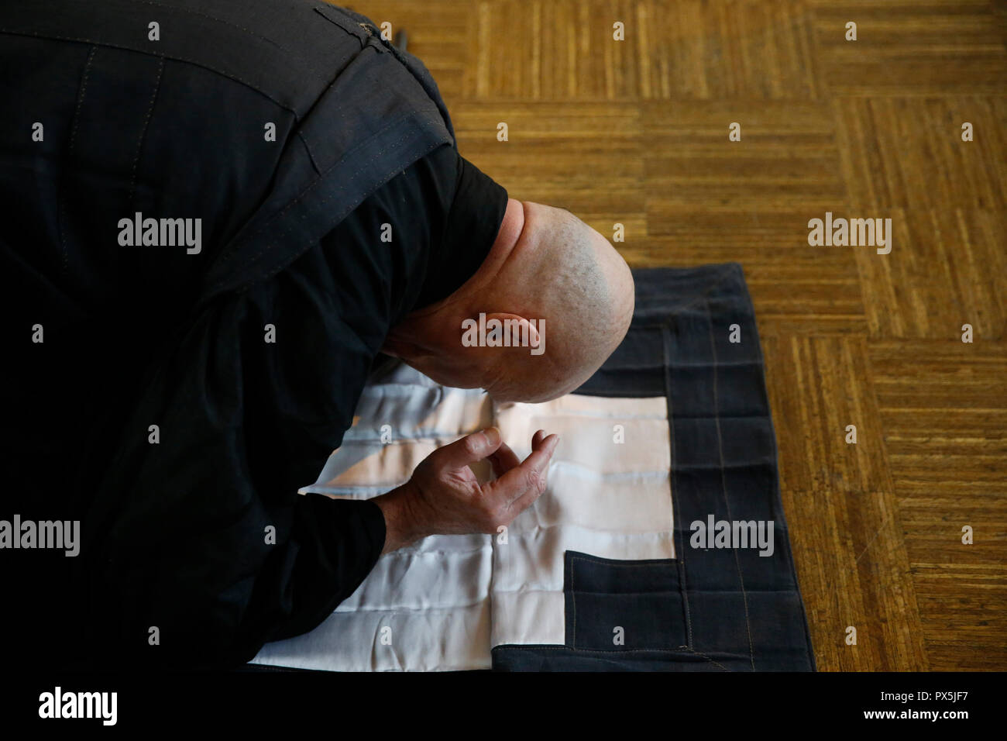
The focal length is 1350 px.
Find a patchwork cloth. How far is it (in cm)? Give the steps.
Location: (587, 513)
Edges: (252, 663), (772, 436)
Size in pixels = sqrt((772 - 252)**2 + (663 - 436)**2) = 567 px
Real size ~ 58.0 cm
Distance from the camera = focal length * real size / size in pixels = 1350 * 58.0 / 567 = 138.1 cm
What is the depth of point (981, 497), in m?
1.43
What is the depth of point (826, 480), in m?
1.44
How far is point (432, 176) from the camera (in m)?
1.17
